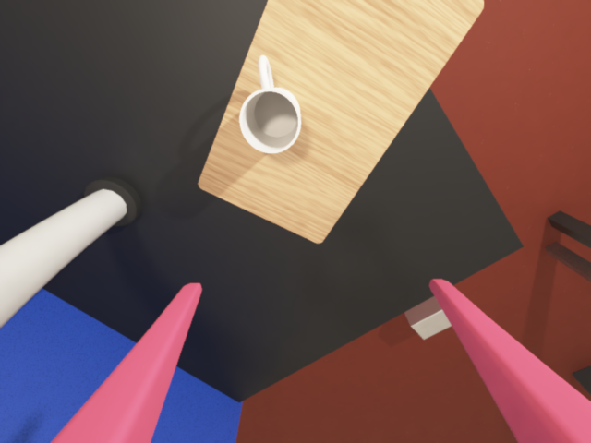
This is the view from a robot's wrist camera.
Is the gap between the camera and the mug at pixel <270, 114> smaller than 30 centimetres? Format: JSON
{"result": false}

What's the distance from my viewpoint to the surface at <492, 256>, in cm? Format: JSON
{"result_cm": 53.3}

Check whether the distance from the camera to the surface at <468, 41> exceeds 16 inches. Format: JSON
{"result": true}

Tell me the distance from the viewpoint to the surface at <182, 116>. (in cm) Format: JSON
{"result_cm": 41.6}

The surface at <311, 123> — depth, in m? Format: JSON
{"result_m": 0.418}

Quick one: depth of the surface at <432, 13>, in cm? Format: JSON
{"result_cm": 35.2}

